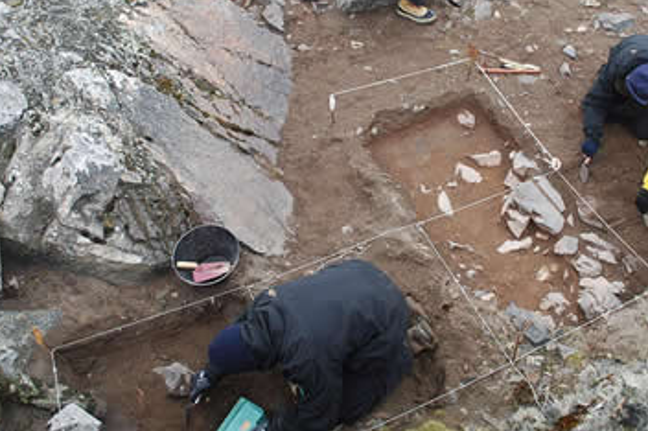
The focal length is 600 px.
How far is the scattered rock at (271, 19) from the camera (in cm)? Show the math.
Opposite edges: (274, 3), (274, 29)
Actual size ≈ 33.2 cm
Size in pixels = 29 − 3 = 26 px
Distance = focal length × actual size ÷ size in pixels = 600 × 33.2 ÷ 26 = 766.2 cm
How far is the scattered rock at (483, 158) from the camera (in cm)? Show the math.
Opposite edges: (470, 158), (501, 153)
Actual size ≈ 34.1 cm
Size in pixels = √((501 − 470)² + (158 − 153)²) = 31 px
Distance = focal length × actual size ÷ size in pixels = 600 × 34.1 ÷ 31 = 660.0 cm
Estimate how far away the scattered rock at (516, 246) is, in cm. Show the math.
Opposite edges: (496, 249), (533, 242)
Actual size ≈ 35.6 cm
Size in pixels = √((533 − 496)² + (249 − 242)²) = 38 px
Distance = focal length × actual size ÷ size in pixels = 600 × 35.6 ÷ 38 = 562.1 cm
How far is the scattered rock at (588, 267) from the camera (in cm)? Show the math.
Opposite edges: (572, 265), (602, 265)
Actual size ≈ 28.0 cm
Size in pixels = 602 − 572 = 30 px
Distance = focal length × actual size ÷ size in pixels = 600 × 28.0 ÷ 30 = 560.0 cm
